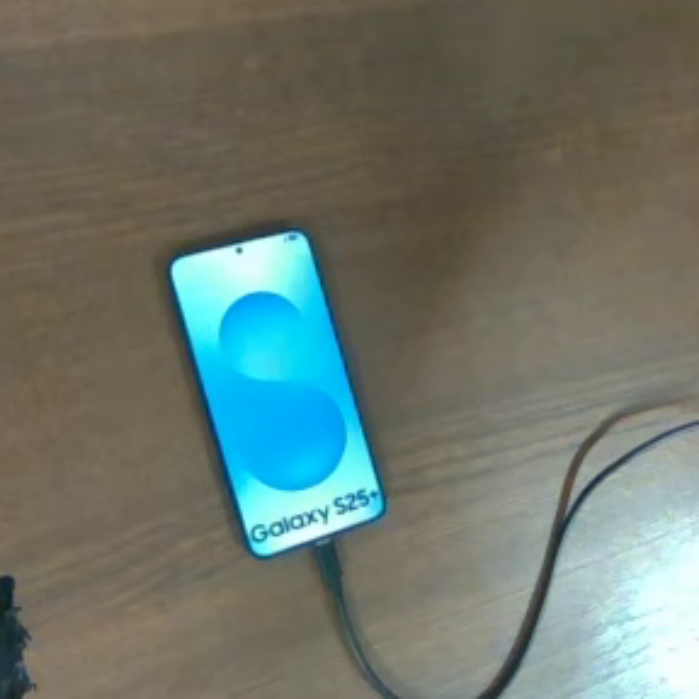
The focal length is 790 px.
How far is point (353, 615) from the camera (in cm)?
41.4
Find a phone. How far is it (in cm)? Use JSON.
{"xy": [292, 445], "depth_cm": 40.3}
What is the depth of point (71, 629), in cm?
37.2
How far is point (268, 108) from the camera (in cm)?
41.9
